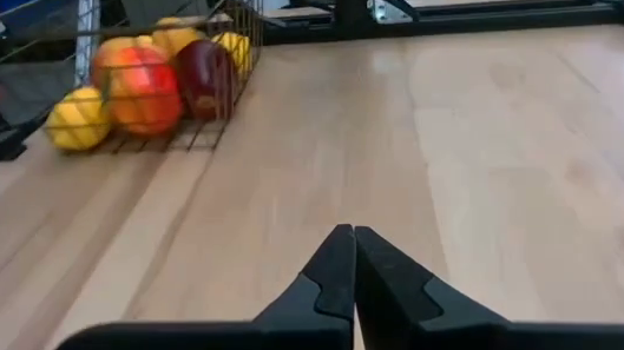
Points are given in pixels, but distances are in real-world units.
spatial distance the spot at (x=186, y=228) to the spot at (x=564, y=283):
253 mm
est. distance the spot at (x=466, y=206) to the spot at (x=339, y=306):
237 mm
farther object (the spot at (x=466, y=206) | the spot at (x=383, y=86)):
The spot at (x=383, y=86)
